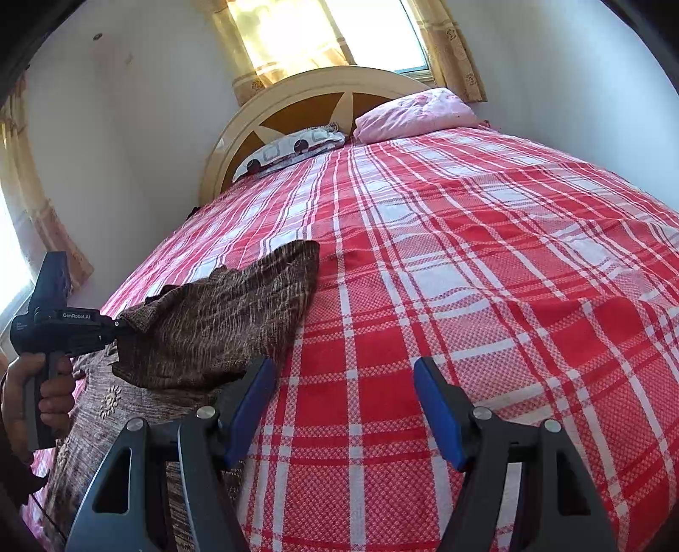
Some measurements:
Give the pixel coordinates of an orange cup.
I can't answer that: there isn't an orange cup in the photo.
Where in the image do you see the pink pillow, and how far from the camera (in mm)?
(416, 111), 905 millimeters
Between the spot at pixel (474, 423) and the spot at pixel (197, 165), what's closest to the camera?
The spot at pixel (474, 423)
